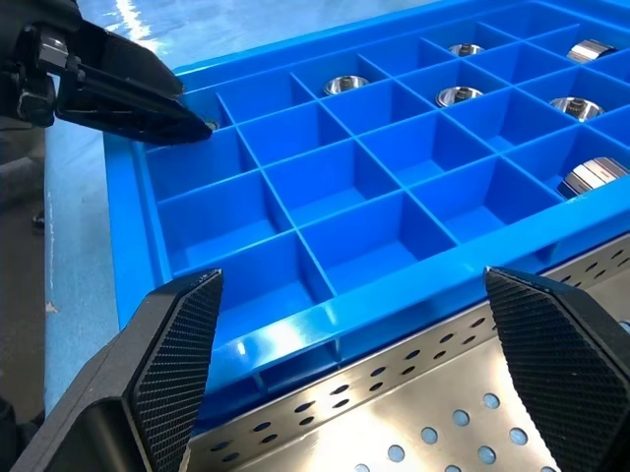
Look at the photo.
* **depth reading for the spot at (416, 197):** 19.5 cm
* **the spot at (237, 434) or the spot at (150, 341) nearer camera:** the spot at (150, 341)
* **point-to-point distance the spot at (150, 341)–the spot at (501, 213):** 19.8 cm
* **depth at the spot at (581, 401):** 6.8 cm
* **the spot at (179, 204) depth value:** 19.8 cm
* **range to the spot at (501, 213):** 21.0 cm
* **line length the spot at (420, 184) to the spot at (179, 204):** 12.1 cm
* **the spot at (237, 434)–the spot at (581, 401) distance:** 10.3 cm
